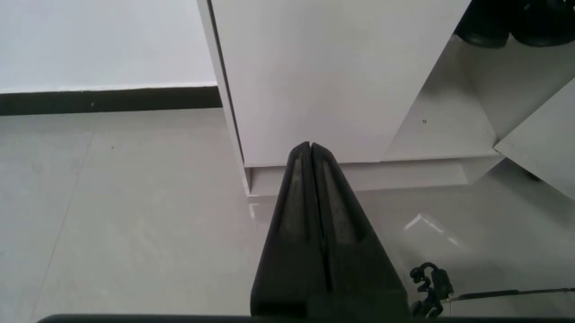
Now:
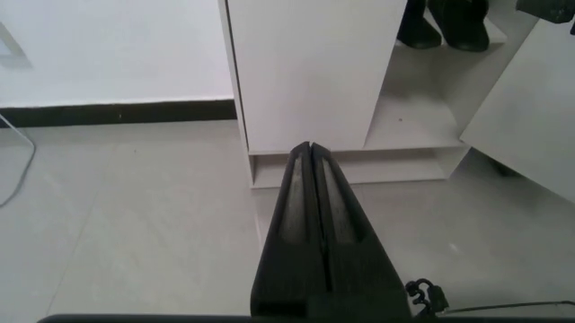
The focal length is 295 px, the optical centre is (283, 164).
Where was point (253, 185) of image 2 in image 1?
[250, 193]
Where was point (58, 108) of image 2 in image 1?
[16, 94]
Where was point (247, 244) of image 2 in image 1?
[242, 265]
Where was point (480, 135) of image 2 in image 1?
[523, 150]
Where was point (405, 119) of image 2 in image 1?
[431, 122]
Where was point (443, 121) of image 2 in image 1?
[476, 125]
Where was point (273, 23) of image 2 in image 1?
[276, 19]
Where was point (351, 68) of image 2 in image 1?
[379, 76]
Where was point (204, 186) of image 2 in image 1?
[193, 192]
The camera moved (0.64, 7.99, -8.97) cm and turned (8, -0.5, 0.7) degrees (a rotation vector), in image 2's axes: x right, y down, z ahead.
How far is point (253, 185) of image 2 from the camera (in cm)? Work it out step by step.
In image 1: (250, 193)
Lens distortion: small
Corrected for the turn = (250, 193) rotated by (-8, 0.5, -0.7) degrees = (252, 236)
Shift in y = 236 - 185 = 51 px
Pixels from centre = 236 - 164 = 72 px
Depth = (focal length × move down - pixels from centre × move ahead) / shift = (295 × 7.99 - 72 × (-8.97)) / 51 = (2357.05 - (-645.84)) / 51 = 3002.89 / 51 = 58.9 cm
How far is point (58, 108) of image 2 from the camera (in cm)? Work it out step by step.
In image 1: (16, 94)
Lens distortion: small
Corrected for the turn = (16, 94) rotated by (-8, 0.5, -0.7) degrees = (26, 140)
Shift in x = 26 - 58 = -32 px
Pixels from centre = 26 - 283 = -257 px
Depth = (focal length × move right - pixels from centre × move ahead) / shift = (295 × 0.64 - (-257) × (-8.97)) / (-32) = (188.8 - 2305.29) / (-32) = -2116.49 / (-32) = 66.1 cm
